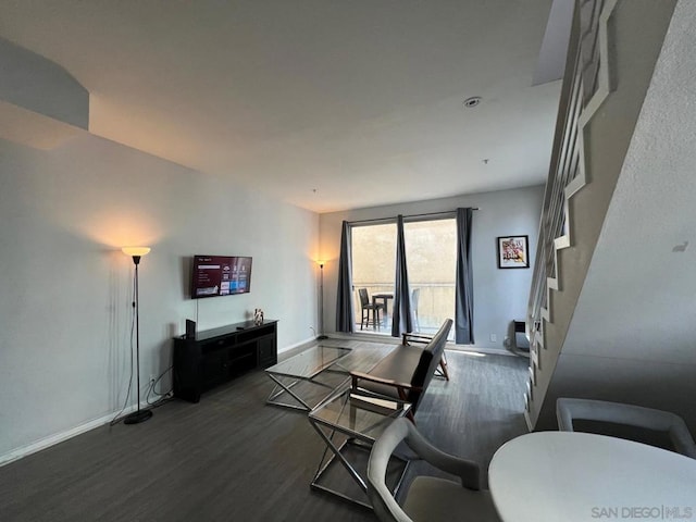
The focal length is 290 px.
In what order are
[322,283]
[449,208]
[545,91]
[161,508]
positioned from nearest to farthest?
[161,508]
[545,91]
[449,208]
[322,283]

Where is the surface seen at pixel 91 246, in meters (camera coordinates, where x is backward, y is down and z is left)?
(-2.60, -0.13, 2.33)

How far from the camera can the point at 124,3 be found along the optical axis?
1.36 meters

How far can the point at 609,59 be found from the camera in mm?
846

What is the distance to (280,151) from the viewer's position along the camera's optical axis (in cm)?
300

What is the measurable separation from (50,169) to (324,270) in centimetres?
432

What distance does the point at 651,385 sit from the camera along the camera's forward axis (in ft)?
5.22

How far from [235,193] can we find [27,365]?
107 inches

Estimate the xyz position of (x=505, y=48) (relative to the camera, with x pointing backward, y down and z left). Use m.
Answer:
(-1.65, -1.23, -0.91)

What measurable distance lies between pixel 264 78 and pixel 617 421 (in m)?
2.84

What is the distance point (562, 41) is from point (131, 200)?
3807mm

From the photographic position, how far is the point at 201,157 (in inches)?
123

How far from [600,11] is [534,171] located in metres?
3.31

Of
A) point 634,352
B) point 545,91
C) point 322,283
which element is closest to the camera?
point 634,352

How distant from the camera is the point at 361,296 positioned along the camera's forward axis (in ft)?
19.8

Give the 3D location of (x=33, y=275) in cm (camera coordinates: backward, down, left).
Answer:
(-224, 12, 248)

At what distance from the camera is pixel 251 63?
5.73ft

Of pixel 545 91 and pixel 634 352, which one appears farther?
pixel 545 91

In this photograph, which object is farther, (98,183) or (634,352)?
(98,183)

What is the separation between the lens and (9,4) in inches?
53.2

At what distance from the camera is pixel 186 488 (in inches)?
72.2

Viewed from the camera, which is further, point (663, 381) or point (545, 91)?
point (545, 91)

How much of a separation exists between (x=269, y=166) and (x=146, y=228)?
4.87ft
